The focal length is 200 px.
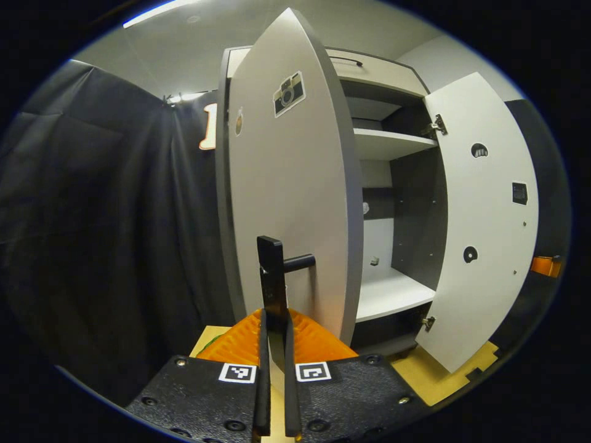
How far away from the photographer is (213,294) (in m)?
0.95

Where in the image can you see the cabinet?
(373,61)

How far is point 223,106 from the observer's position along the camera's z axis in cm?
29.5

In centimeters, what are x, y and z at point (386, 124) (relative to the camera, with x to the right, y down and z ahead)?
(35.5, -41.1, 60.3)

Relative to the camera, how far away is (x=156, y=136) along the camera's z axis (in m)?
0.70

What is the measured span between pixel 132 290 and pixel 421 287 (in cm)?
97.1

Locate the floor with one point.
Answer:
[435,375]

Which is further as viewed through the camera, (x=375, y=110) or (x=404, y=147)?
(x=375, y=110)

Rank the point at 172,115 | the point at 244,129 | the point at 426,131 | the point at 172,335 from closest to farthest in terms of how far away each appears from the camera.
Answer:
the point at 244,129
the point at 426,131
the point at 172,335
the point at 172,115

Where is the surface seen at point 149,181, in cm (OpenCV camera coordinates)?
(-63.3, -20.5, 67.4)

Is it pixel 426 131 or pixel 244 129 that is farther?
pixel 426 131

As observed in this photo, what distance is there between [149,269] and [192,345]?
1.883 feet

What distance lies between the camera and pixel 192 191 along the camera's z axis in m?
0.88

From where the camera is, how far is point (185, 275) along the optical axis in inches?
34.73

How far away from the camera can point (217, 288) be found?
0.95 meters

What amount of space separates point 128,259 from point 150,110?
792 mm

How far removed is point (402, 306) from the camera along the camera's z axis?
410 millimetres

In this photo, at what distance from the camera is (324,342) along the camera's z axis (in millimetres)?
90

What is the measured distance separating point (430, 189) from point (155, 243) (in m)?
1.04
